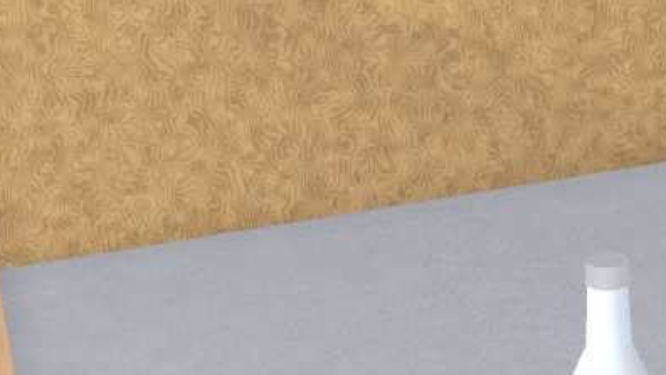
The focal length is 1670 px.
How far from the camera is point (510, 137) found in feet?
7.468

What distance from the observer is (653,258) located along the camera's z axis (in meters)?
1.995

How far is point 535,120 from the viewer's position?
7.475 feet

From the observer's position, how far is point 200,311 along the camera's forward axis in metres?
1.952

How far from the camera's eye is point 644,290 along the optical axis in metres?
1.902

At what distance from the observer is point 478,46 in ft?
7.312

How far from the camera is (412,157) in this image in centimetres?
225.0
